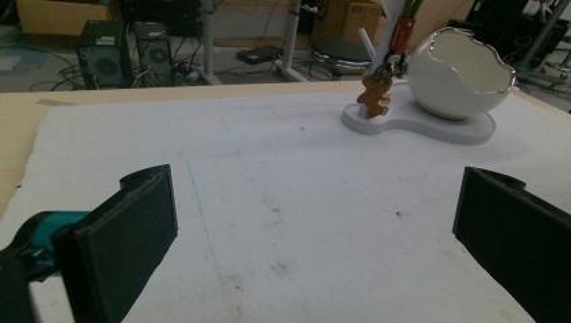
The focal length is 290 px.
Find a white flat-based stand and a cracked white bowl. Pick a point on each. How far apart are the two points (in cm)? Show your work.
White flat-based stand: pixel (469, 131), depth ~ 39.8 cm
Cracked white bowl: pixel (454, 90), depth ~ 37.3 cm
Difference in the image plane ~ 6.0 cm
Depth difference = 39.8 - 37.3 = 2.5 cm
Distance = sqrt(difference in the image plane**2 + depth difference**2) = sqrt(6.0**2 + 2.5**2) = 6.5 cm
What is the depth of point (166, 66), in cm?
152.0
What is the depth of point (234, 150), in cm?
31.3
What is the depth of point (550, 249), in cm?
6.2
